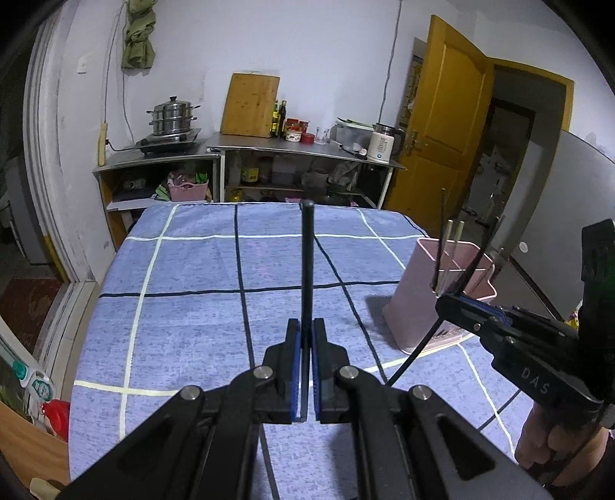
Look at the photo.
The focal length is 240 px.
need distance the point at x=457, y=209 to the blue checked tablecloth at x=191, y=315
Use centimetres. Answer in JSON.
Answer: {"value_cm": 353.8}
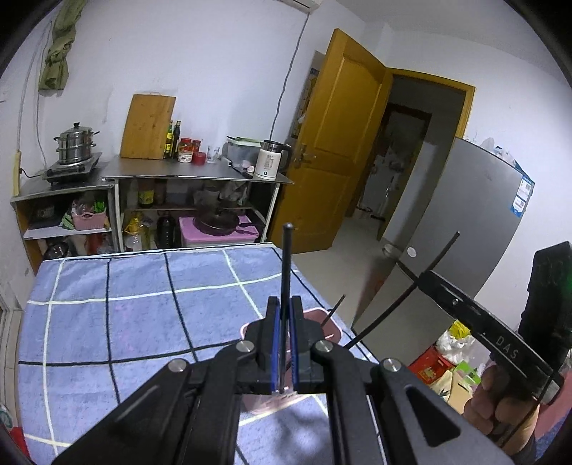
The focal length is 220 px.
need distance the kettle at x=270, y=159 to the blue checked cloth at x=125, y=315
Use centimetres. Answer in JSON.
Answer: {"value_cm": 115.3}
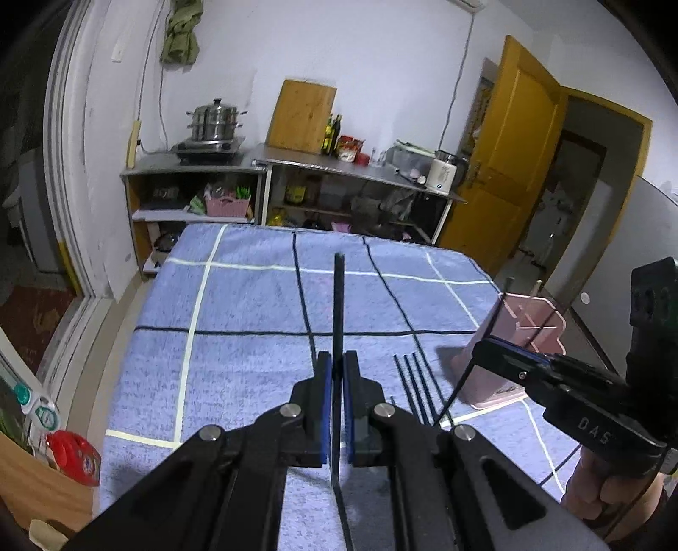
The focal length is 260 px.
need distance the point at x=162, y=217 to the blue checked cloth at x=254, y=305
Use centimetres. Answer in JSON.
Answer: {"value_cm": 106.0}
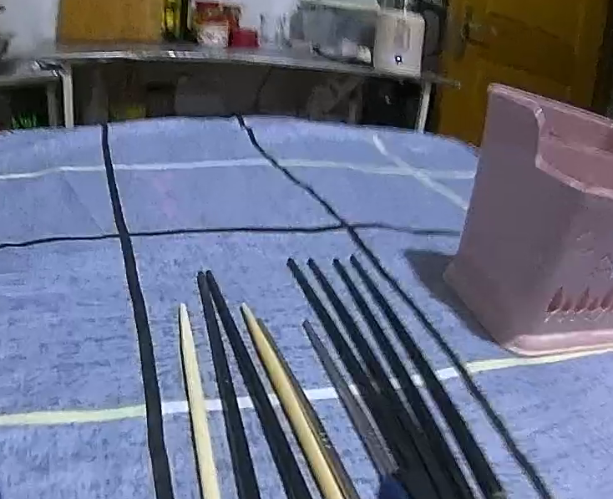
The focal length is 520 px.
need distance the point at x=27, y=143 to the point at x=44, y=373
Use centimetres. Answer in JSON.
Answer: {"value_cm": 37.8}
